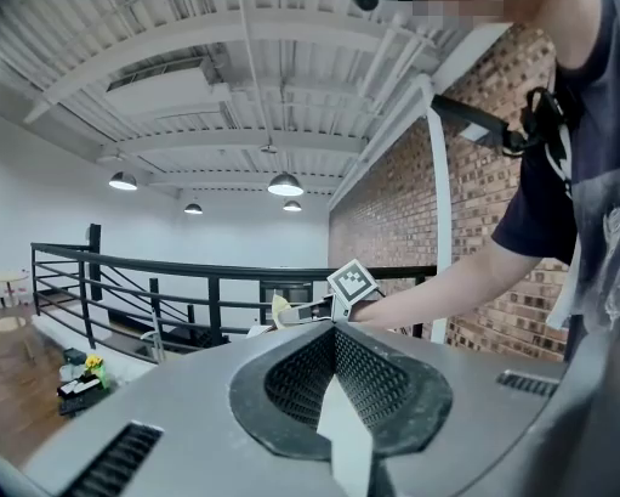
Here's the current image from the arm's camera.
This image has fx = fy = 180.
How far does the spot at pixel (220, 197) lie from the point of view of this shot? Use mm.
It's 5428 millimeters away.
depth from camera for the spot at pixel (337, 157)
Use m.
It's about 3.432 meters away.
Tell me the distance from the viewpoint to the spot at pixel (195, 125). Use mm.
Estimated at 2393 millimeters.
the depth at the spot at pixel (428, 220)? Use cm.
The camera is 130.1 centimeters from the spot at pixel (428, 220).
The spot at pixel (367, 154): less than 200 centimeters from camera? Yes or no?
no
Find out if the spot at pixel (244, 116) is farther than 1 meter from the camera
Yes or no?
yes
